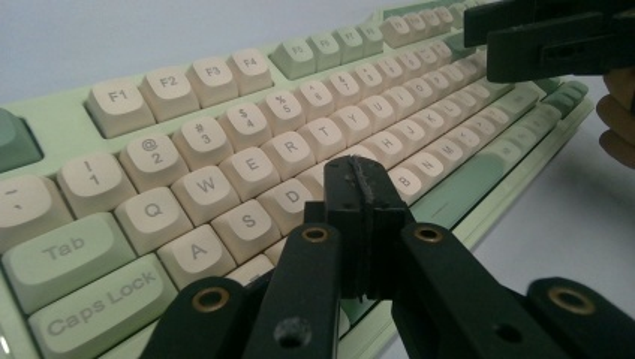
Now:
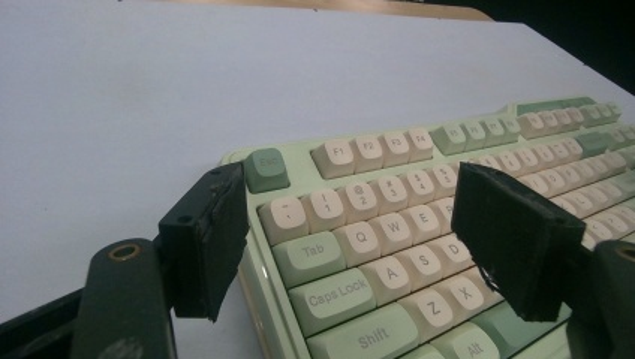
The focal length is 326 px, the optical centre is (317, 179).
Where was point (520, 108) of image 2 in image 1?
[387, 14]
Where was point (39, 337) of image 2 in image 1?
on the gripper
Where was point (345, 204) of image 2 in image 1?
[127, 168]
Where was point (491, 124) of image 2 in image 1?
[347, 35]
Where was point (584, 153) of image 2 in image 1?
[454, 55]
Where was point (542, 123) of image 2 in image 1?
[408, 27]
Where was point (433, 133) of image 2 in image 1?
[273, 54]
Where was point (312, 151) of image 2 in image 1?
[86, 102]
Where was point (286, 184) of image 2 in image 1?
[38, 157]
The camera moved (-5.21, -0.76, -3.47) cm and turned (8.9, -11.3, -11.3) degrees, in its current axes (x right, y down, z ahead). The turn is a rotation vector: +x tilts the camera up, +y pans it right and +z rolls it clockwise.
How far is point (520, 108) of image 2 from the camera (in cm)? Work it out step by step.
Same point in image 1: (387, 14)
Lens distortion: small
Without the rotation = (387, 14) rotated by (-8.9, 11.3, 11.3) degrees = (478, 87)
Shift in x = 478 - 520 = -42 px
Pixels from centre = 478 - 317 = 161 px
Depth = (focal length * move right - pixels from centre * move ahead) / shift = (326 * (-5.21) - 161 * (-3.47)) / (-42) = (-1698.46 - (-558.67)) / (-42) = -1139.79 / (-42) = 27.1 cm
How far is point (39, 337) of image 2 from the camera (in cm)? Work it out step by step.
Same point in image 1: it moves with the camera, so can't triangulate
Depth ≈ 5.7 cm
